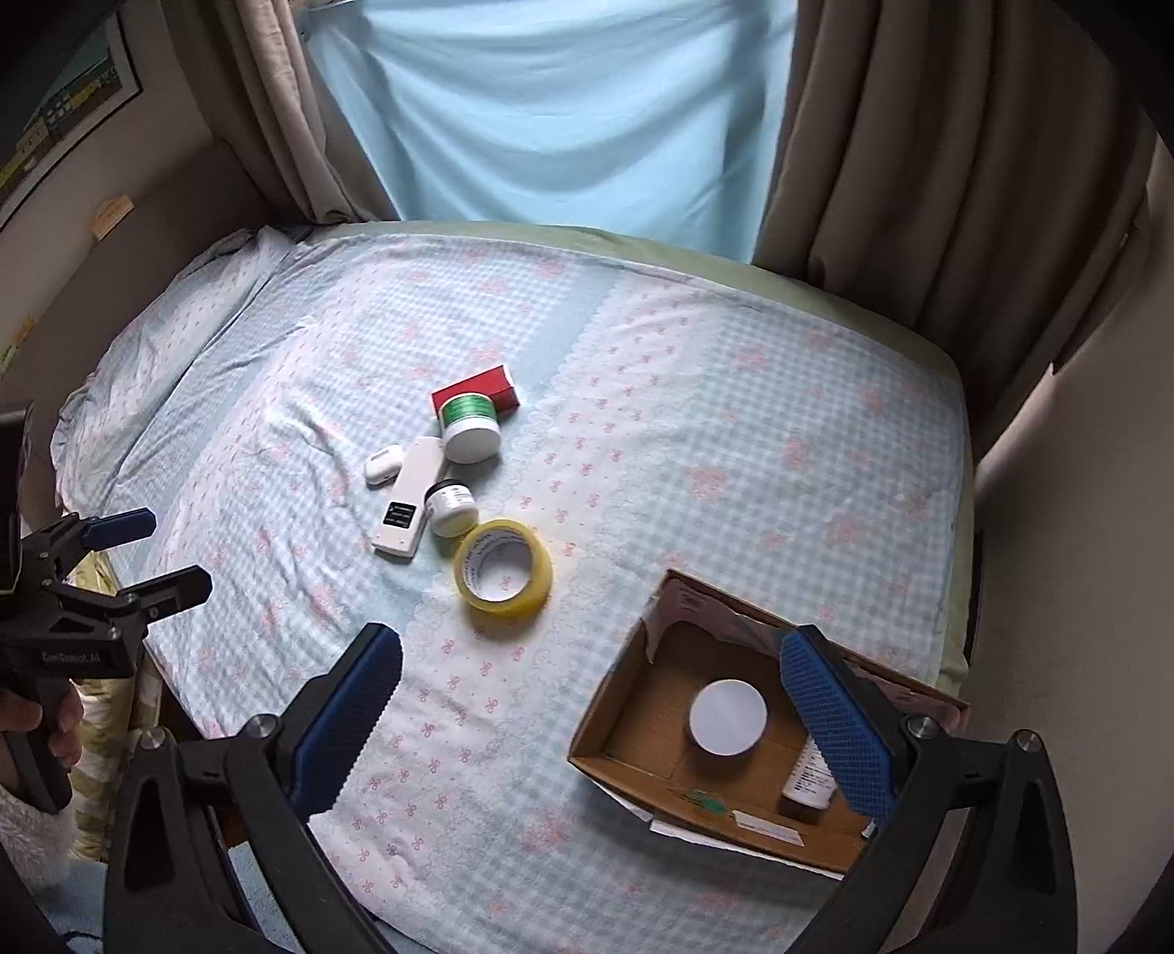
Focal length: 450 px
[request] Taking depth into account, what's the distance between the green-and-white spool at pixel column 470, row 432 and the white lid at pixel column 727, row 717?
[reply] 15 in
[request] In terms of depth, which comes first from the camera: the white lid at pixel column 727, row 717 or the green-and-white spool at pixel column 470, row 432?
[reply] The white lid
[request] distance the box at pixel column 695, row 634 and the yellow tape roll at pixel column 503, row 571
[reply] 8 in
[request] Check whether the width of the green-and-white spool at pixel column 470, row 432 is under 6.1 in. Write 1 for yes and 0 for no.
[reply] 1
